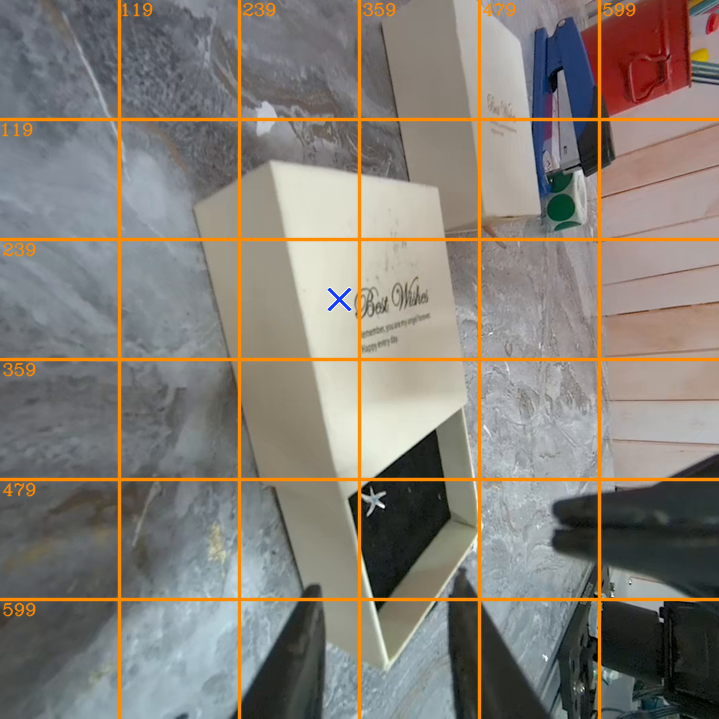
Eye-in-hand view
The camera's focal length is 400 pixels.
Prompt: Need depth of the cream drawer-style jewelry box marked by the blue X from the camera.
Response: 4.1 inches.

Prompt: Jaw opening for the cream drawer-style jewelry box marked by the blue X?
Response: 3.1 inches.

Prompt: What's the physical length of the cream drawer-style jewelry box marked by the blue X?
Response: 5.6 inches.

